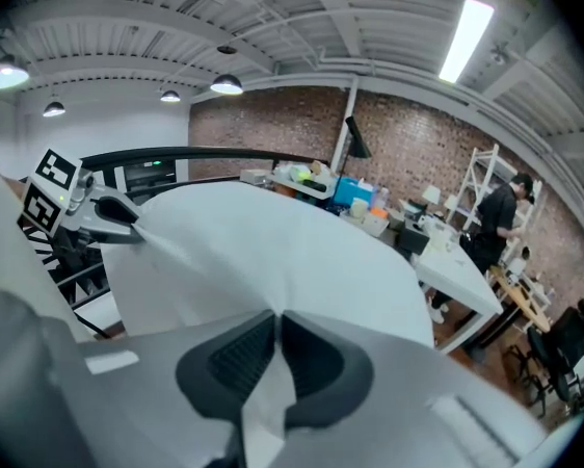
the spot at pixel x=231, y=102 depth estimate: 335.5 centimetres.
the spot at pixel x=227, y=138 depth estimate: 383.3 centimetres.
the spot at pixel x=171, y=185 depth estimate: 77.6 centimetres.
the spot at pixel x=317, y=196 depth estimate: 79.7 centimetres.
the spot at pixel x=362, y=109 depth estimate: 216.1 centimetres.
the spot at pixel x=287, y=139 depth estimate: 301.9 centimetres.
